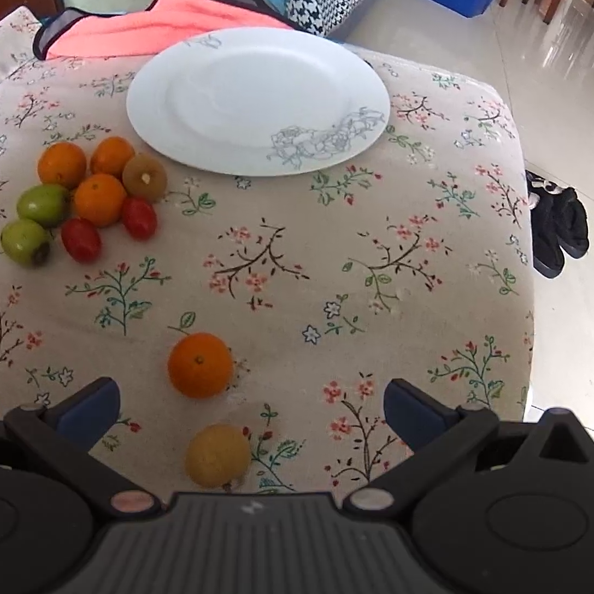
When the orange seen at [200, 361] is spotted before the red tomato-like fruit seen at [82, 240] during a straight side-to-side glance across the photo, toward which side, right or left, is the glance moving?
left
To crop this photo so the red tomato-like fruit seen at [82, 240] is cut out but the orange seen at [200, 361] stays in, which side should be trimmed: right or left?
left
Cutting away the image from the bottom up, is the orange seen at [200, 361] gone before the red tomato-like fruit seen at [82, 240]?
yes
